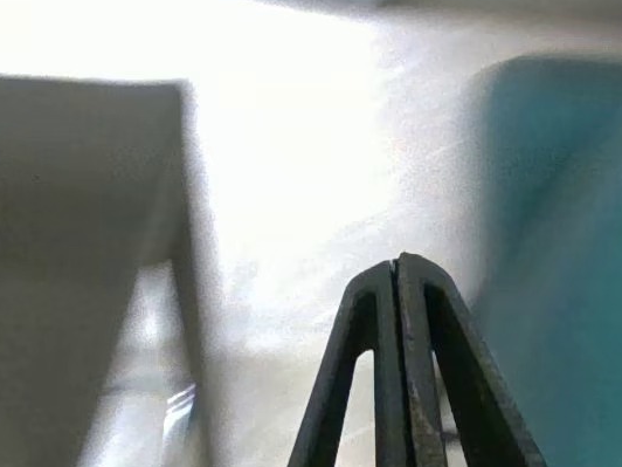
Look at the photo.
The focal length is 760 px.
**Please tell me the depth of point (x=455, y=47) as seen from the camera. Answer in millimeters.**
Roughly 1918 mm from the viewpoint.

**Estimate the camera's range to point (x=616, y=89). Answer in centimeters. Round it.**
It's about 56 cm away.

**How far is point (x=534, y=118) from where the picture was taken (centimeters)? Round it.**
That's 54 cm.

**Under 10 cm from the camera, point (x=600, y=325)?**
no

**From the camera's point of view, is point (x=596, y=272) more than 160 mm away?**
yes

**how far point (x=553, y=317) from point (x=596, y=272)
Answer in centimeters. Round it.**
About 3 cm.

